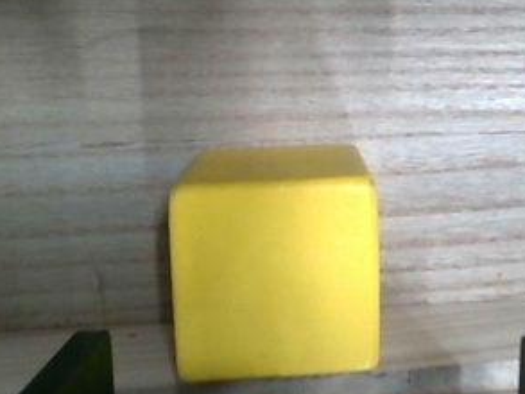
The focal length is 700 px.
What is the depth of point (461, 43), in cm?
20.9
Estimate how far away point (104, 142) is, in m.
0.202
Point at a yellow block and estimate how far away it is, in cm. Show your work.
Location: (275, 224)
Opposite edges: (173, 266), (379, 259)
Span in the image = √((379 − 173)² + (266 − 259)²) = 206 px
True span ≈ 4.8 cm
Distance from the camera = focal length × true span / span in the image = 700 × 4.8 / 206 = 16.3 cm
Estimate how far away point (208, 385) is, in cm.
17.1
